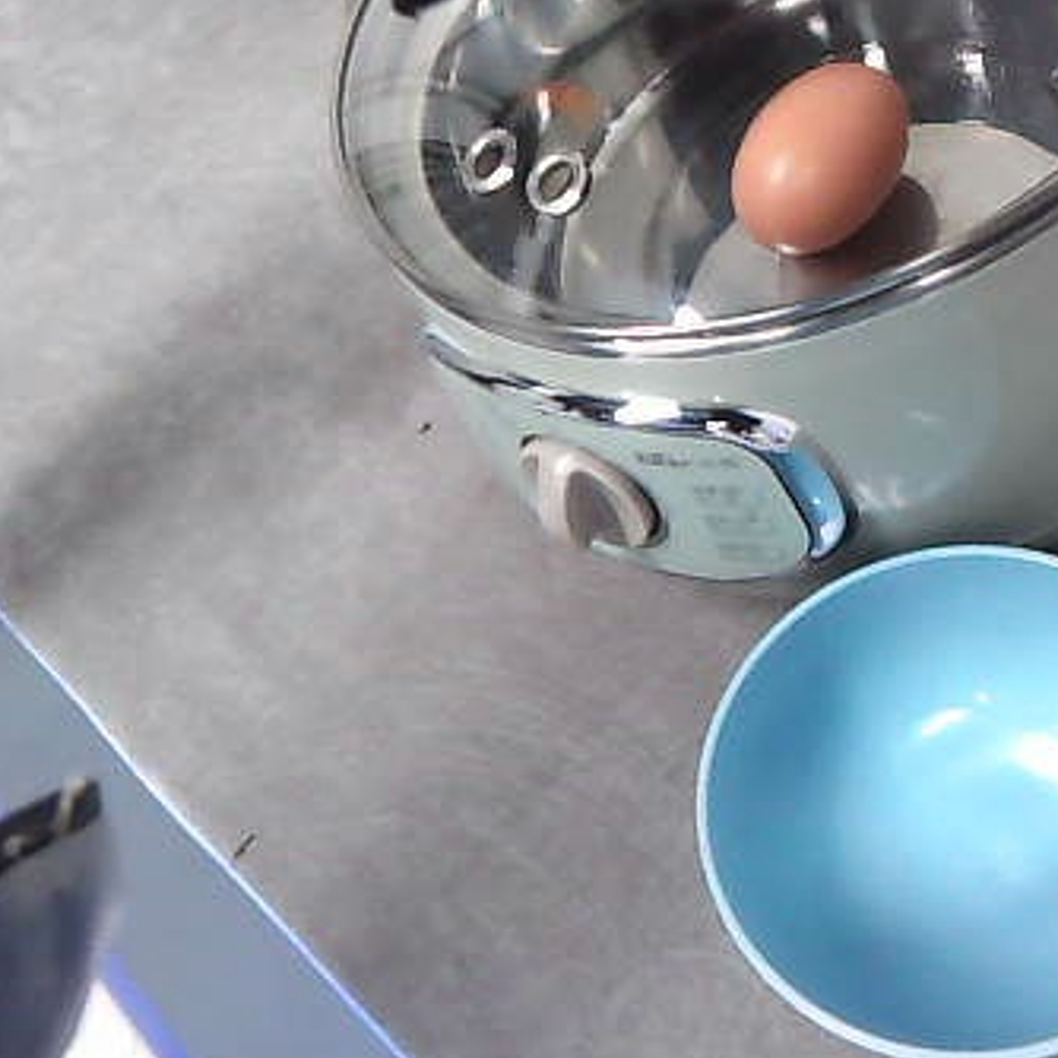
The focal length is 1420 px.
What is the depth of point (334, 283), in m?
0.571
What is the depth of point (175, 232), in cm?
62.9
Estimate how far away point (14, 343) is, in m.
0.632
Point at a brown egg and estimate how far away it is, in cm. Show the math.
Pixel: (828, 137)
Edge pixels: (748, 232), (896, 84)
Span in the image = √((896 − 748)² + (232 − 84)²) = 209 px
True span ≈ 5.6 cm
Distance = focal length × true span / span in the image = 1420 × 5.6 / 209 = 38.0 cm
